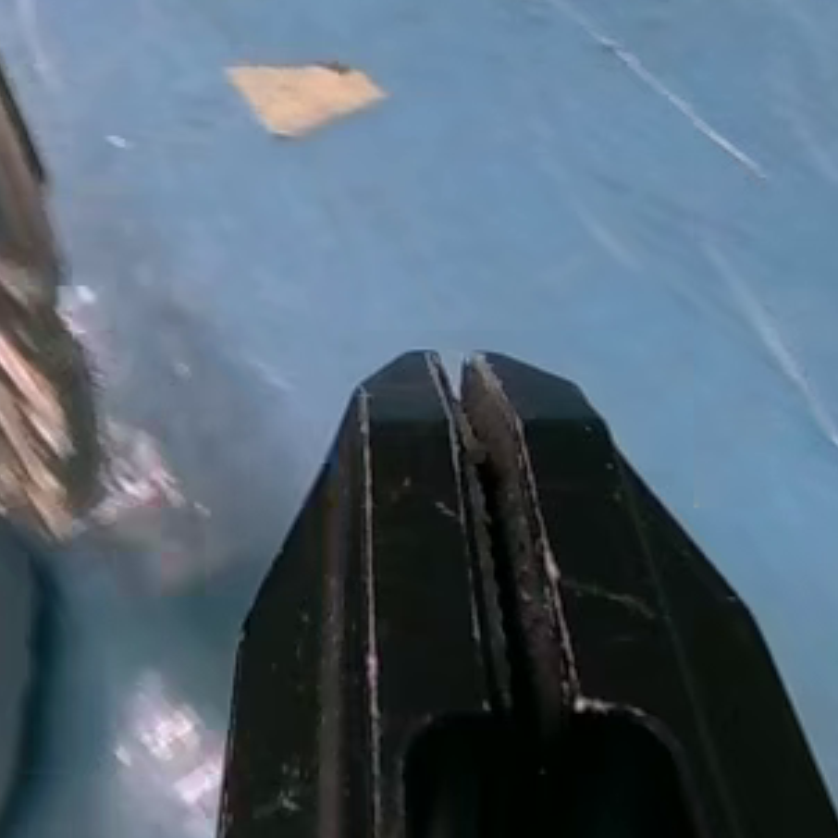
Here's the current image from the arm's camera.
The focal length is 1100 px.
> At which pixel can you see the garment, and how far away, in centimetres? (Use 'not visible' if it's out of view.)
not visible
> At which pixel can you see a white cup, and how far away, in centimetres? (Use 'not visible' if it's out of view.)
not visible
